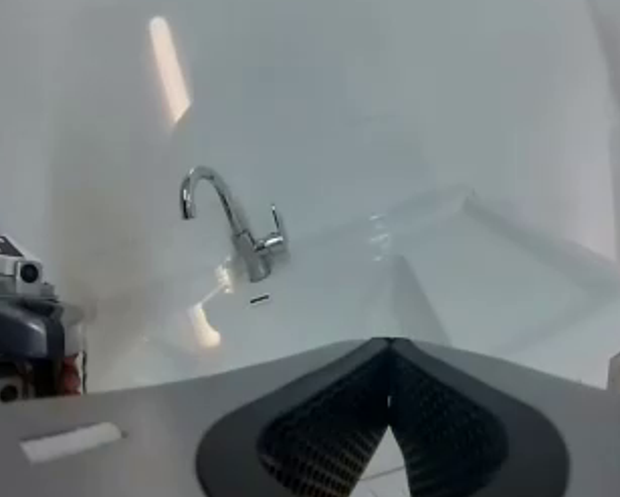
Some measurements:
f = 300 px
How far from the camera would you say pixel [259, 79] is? 616 millimeters.
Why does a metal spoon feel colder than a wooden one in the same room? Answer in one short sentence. Metal conducts heat away from your hand faster than wood does.
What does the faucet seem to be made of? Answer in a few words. Shiny metal
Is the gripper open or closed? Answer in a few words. Closed, fingertips touching
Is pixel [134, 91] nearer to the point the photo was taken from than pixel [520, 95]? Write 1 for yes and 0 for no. 0
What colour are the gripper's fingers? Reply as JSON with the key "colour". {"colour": "black"}
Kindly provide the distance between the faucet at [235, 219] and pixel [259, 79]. 304 millimeters.
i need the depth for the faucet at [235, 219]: 671 millimeters.
